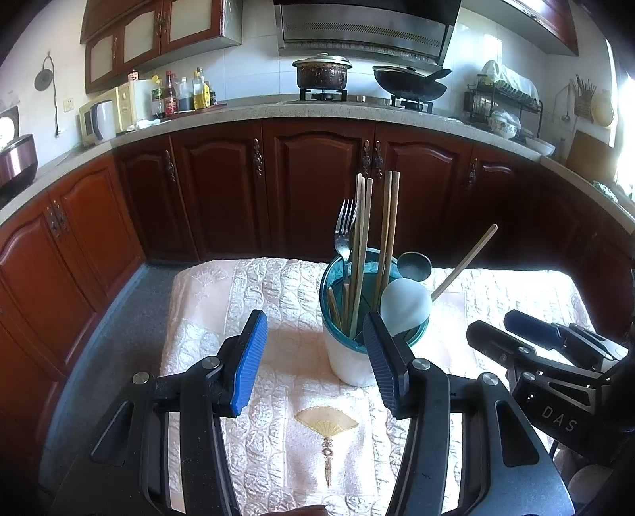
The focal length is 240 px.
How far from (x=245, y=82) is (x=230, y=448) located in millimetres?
1533

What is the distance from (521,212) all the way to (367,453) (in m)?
1.21

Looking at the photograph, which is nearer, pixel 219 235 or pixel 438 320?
pixel 438 320

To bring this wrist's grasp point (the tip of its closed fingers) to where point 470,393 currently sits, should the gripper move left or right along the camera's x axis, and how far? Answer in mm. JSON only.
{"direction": "right", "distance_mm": 56}

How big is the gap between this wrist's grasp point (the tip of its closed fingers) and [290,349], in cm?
21.5

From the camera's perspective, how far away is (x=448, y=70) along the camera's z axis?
533 millimetres

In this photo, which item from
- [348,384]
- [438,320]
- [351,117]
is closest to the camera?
[348,384]

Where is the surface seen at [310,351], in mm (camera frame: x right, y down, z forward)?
(-4, 127, 324)

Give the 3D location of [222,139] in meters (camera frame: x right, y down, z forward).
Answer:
(-0.348, -0.455, 0.800)

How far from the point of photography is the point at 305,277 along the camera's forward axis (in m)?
0.38

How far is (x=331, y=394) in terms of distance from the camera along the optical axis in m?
0.28

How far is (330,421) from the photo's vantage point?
24.8 cm

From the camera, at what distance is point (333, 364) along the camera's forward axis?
28.3cm

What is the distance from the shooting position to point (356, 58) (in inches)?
38.00

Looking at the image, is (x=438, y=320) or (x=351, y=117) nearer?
(x=438, y=320)

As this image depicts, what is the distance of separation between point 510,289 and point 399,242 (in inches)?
27.13

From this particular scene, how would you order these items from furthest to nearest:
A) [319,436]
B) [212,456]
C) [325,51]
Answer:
[325,51]
[319,436]
[212,456]

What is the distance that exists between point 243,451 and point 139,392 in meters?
0.23

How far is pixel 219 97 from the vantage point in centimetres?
113.0

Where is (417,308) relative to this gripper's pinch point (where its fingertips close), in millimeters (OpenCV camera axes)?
(108, 16, 105)

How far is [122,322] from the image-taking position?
914mm

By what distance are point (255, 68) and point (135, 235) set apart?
3.778 feet

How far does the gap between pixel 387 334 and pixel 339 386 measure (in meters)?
0.23

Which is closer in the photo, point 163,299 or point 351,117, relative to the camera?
point 351,117

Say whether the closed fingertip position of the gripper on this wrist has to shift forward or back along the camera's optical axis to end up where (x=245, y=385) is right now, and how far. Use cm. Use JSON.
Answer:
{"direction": "back", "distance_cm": 5.0}

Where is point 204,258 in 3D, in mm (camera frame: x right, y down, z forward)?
(-562, -10, 1171)

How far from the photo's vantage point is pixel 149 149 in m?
0.81
